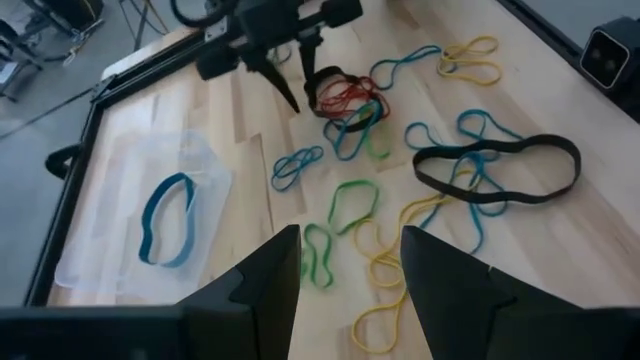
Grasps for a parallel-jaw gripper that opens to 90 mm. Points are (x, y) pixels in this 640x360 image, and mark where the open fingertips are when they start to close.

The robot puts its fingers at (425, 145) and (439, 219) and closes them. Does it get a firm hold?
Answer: No

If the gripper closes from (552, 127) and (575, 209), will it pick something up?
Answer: No

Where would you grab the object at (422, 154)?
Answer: [[487, 136], [496, 216]]

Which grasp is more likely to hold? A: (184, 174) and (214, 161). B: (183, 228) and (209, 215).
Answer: B

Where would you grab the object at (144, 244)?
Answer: [[180, 201], [212, 190]]

